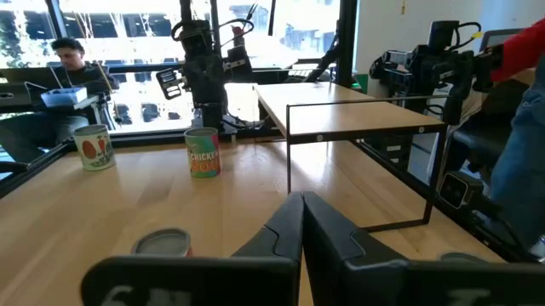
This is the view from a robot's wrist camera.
The breadth of the pink-sided can at column 203, row 152 is about 0.060 metres.
Looking through the camera, the table at column 128, row 200 is about 0.467 metres away.
The 3D distance between the table at column 128, row 200 and the pink-sided can at column 203, row 152 comes to 0.152 metres.
The true length of the pink-sided can at column 203, row 152, not its pixel size, is 0.100 metres.
